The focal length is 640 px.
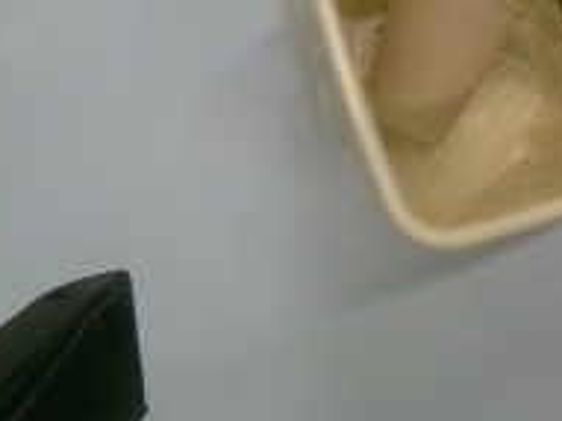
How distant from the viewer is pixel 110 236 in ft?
1.272

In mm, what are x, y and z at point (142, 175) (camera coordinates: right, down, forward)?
(-79, -20, 387)

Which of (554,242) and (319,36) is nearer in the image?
(319,36)

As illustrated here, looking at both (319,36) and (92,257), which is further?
(92,257)

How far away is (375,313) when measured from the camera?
1.290 ft

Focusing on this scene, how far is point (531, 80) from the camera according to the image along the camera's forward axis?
1.270ft

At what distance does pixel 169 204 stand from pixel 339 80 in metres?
0.170

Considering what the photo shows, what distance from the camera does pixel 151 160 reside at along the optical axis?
387 millimetres

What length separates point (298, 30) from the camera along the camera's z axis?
388mm

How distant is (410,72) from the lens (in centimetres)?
34.6

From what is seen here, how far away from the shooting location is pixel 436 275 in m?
0.394

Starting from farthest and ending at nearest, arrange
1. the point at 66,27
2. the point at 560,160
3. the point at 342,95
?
the point at 66,27, the point at 560,160, the point at 342,95

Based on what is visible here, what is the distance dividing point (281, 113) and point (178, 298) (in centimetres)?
12.7

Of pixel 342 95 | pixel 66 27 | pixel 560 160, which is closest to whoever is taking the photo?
pixel 342 95

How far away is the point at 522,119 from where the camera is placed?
39.1cm

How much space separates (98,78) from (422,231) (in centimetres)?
22.4

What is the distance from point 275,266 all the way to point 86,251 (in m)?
0.110

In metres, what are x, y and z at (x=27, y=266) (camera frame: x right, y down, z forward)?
(-0.145, 0.033, 0.387)

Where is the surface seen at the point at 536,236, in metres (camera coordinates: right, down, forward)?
(0.165, 0.017, 0.395)

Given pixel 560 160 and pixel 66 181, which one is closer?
pixel 560 160

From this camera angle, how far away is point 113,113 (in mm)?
386

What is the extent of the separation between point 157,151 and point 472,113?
191mm

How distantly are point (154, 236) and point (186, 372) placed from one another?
3.31 inches
